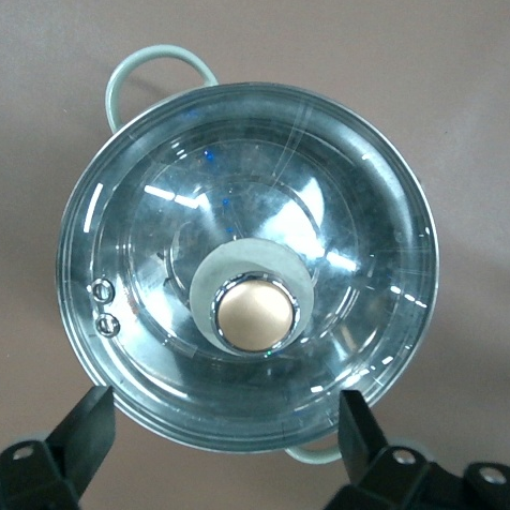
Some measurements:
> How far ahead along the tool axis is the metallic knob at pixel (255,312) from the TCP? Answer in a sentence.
Measured along the approach axis, the fingertips are short of the metallic knob at pixel (255,312) by 3.6 cm.
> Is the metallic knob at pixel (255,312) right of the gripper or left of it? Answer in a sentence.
In this image, the metallic knob at pixel (255,312) sits on the gripper's right.
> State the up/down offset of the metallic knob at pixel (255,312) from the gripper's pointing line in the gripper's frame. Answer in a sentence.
In the gripper frame, the vertical correction needed to align with the metallic knob at pixel (255,312) is 3.3 cm up.
